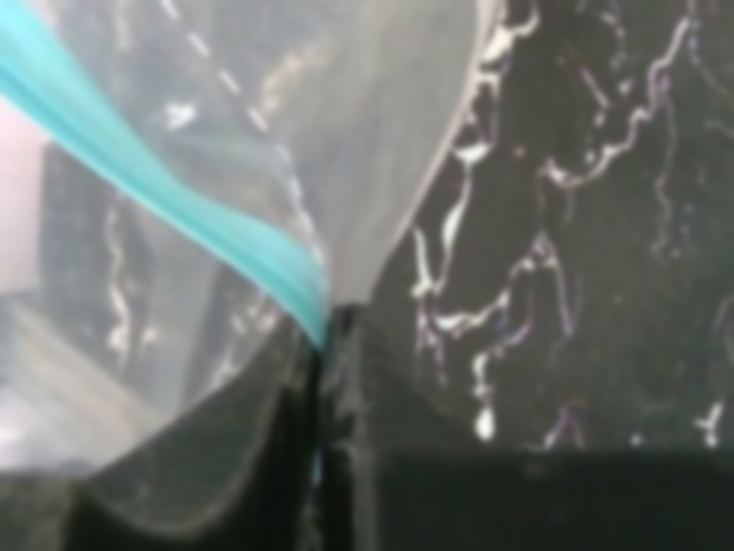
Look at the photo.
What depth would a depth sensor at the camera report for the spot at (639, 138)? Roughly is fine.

About 32 cm.

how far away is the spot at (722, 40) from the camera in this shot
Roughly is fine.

About 30 cm.

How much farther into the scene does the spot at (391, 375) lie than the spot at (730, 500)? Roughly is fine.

About 8 cm.

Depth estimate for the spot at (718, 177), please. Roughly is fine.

About 30 cm.

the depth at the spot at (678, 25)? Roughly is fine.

About 31 cm.

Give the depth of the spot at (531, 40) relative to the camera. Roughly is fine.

About 35 cm.

